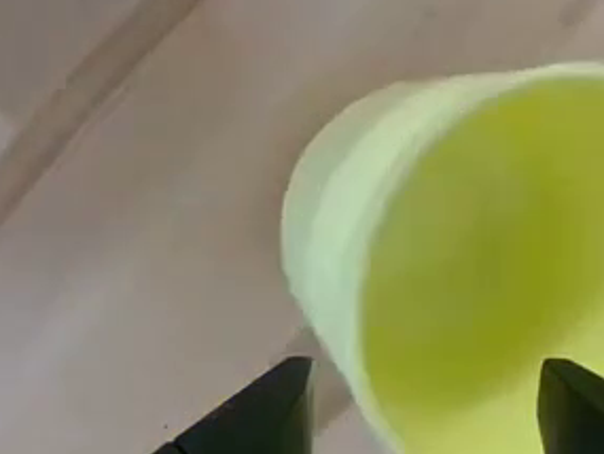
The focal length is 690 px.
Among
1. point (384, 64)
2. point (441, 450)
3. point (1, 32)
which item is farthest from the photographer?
point (384, 64)

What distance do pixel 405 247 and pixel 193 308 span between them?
2.60 inches

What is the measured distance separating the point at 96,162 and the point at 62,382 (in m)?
0.066

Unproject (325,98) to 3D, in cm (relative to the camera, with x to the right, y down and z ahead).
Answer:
(0.7, -3.7, 20.4)

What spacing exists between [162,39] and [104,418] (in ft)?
0.368

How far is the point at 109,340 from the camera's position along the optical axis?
207 millimetres

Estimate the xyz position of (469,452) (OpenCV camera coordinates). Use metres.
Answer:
(0.036, 0.048, 0.140)

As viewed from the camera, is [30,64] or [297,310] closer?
[30,64]

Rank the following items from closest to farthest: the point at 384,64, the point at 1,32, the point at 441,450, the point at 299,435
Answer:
1. the point at 299,435
2. the point at 441,450
3. the point at 1,32
4. the point at 384,64

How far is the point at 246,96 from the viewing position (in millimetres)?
200

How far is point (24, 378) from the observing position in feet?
0.672

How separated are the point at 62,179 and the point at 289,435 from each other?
13.5 centimetres

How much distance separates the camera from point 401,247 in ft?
0.648

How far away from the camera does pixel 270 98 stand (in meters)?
0.201

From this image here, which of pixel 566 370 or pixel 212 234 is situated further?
pixel 212 234

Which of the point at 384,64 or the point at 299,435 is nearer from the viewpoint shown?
the point at 299,435

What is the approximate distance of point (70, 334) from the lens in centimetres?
20.4

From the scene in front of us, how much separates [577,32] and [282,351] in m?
0.137

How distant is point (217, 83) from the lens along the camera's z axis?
0.198 meters

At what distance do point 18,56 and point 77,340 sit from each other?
79 mm

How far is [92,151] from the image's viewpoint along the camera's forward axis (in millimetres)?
196

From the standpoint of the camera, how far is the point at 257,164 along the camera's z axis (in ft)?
0.671

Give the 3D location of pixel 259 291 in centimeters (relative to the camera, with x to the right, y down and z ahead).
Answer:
(-1.2, 2.0, 21.2)
